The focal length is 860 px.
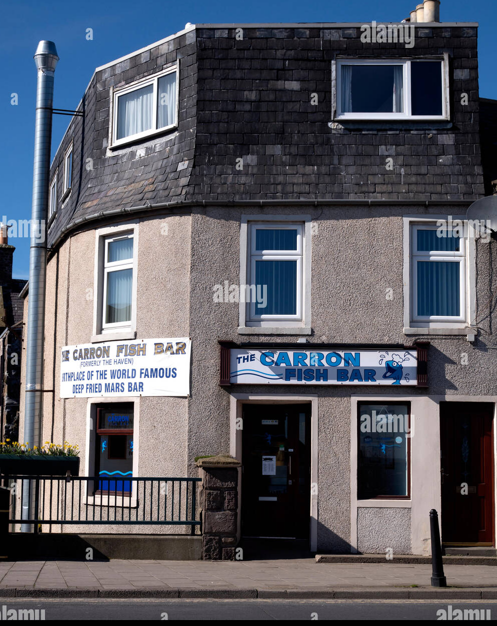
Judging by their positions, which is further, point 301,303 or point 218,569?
point 301,303

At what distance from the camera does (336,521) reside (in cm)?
1454

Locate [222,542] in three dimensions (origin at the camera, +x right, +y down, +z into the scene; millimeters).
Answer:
(-416, 3639, 13680)

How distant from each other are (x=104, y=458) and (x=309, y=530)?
3985mm

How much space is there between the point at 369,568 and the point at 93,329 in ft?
21.8

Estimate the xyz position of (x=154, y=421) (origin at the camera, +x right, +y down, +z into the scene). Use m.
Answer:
(-1.65, 1.90, 15.08)

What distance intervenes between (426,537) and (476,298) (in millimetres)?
4163

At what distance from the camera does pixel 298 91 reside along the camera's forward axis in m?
15.5

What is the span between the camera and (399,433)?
14.9 metres

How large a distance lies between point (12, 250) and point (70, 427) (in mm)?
18816

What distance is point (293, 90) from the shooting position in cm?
1554

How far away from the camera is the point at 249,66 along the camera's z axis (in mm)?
15572

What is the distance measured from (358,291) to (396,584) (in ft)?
17.3

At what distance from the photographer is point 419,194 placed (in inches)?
593

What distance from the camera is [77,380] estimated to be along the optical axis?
1649 centimetres

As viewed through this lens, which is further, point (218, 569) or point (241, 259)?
point (241, 259)

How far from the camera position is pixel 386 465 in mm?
14830

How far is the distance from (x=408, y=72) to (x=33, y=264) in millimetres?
8371

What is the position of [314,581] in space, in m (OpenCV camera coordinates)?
(0.90, 3.67, 11.79)

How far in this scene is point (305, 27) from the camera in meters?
15.7
